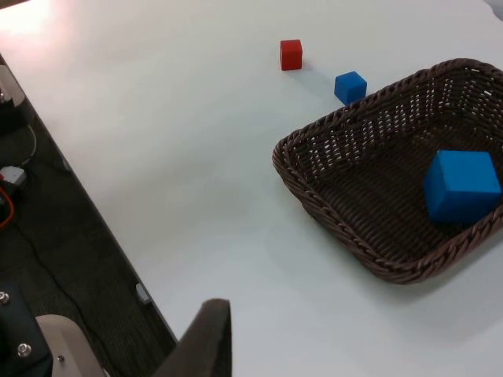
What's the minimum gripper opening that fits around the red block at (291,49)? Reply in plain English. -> Looks like 3.0 cm.
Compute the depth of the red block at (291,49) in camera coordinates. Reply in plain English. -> Around 66.0 cm.
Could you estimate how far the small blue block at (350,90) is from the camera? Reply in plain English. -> It's 60.3 cm away.
